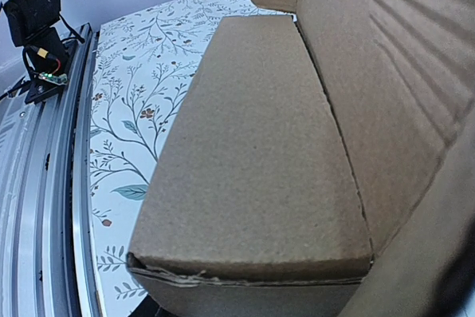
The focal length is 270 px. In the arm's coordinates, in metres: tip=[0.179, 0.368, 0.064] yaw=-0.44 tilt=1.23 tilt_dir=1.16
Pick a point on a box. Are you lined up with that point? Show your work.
Box: pixel (324, 138)
Going straight down, the gripper lands at: (253, 275)
Offset right in the picture ≈ 0.025 m
Offset up in the picture ≈ 0.020 m
Picture right, in the arm's axes = (cos(yaw), sin(yaw)) = (cos(-0.44), sin(-0.44)) = (0.905, -0.426)
Picture up, in the arm's axes = (-sin(yaw), cos(yaw)) = (0.426, 0.905)
Move = offset right × picture right + offset up × picture up = 0.025 × (0.905, -0.426) + 0.020 × (0.426, 0.905) = (0.031, 0.007) m
Target = tip + move = (0.179, 0.368) + (0.031, 0.007) = (0.210, 0.375) m
Distance to move = √(0.031² + 0.007²) = 0.032 m
Lined up (within 0.02 m)? 0.032 ≥ 0.02, so no
